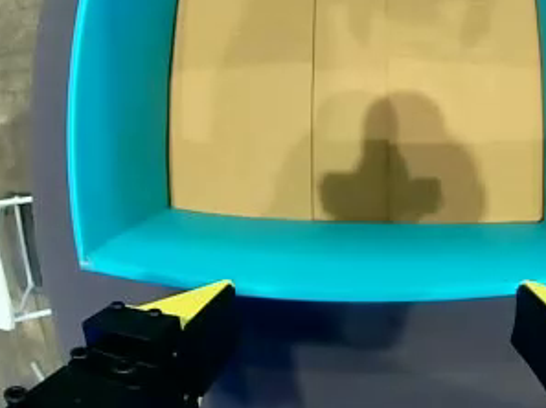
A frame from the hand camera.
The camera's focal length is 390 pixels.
Could you estimate how far the spot at (x=480, y=344) is from the camera (mm)?
=> 331 mm.
How much is the distance from the spot at (x=348, y=155) to the spot at (x=399, y=282) (mm)?
=> 149 mm.
Depth to the spot at (x=348, y=155), please. I need it in mm.
=> 330 mm.
Give the depth of the spot at (x=399, y=282) relative to the camera. I need it in mm.
=> 210 mm.
between the spot at (x=76, y=158) and the spot at (x=56, y=127) which is further from camera
=> The spot at (x=56, y=127).
Which is nearer in depth, the spot at (x=489, y=234) or the spot at (x=151, y=157)?
=> The spot at (x=489, y=234).
